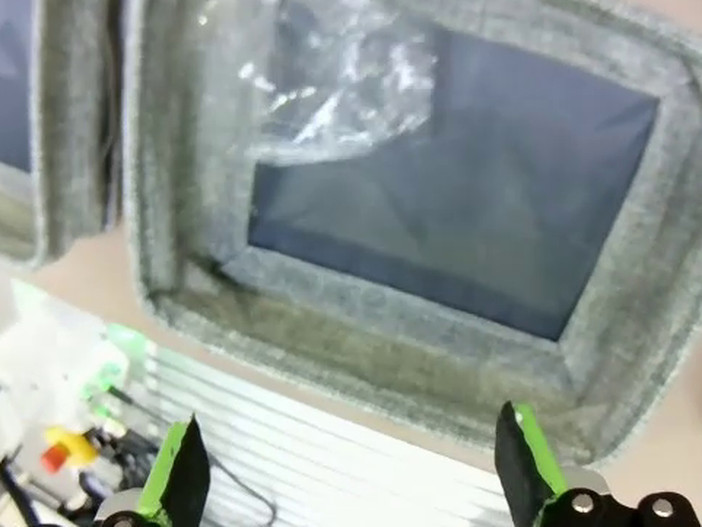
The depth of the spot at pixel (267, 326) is 0.321 meters.
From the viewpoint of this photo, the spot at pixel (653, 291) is 0.251 meters away.
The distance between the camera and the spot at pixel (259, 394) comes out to 0.601 meters.
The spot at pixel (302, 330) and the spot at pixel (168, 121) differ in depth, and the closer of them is the spot at pixel (168, 121).
